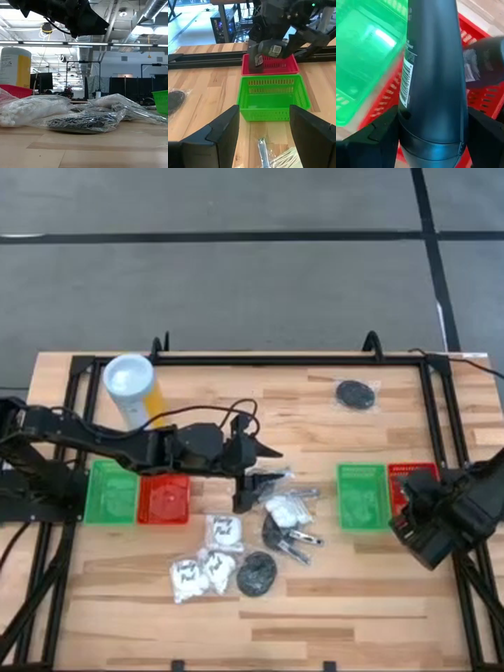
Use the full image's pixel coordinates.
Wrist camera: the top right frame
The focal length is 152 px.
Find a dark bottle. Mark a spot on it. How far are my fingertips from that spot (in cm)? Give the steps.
Where the fingertips would meet: pixel (431, 110), depth ≈ 10.9 cm
Dark bottle: pixel (431, 60), depth ≈ 6.4 cm
Forward = object depth - fingertip depth = 6.4 - 10.9 = -4.5 cm
Right of the fingertips ≈ -0.4 cm
Down from the fingertips ≈ -2.9 cm
Total distance = √(forward² + right² + down²) = √((-4.5)² + (-0.4)² + (-2.9)²) = 5.4 cm
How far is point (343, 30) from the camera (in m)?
0.187
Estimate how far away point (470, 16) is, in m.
0.217
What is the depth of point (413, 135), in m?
0.075
